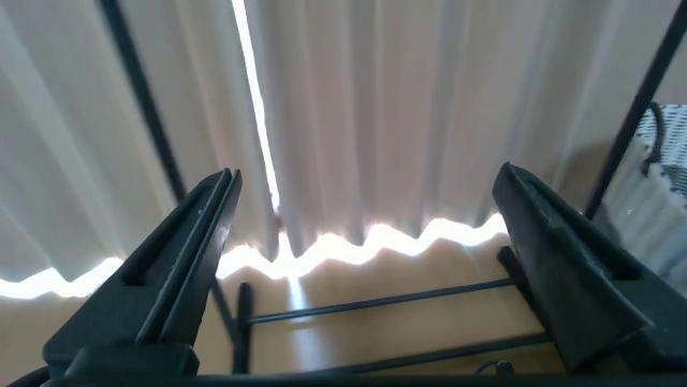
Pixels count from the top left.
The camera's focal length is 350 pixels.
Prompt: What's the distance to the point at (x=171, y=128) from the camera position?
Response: 746 millimetres

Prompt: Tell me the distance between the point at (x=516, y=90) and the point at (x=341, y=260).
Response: 616 millimetres

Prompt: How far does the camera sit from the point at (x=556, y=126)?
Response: 867 millimetres

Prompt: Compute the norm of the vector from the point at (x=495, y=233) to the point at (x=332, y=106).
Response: 628 millimetres

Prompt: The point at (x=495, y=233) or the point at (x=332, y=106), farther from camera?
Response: The point at (x=495, y=233)

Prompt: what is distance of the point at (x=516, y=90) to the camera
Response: 779 millimetres

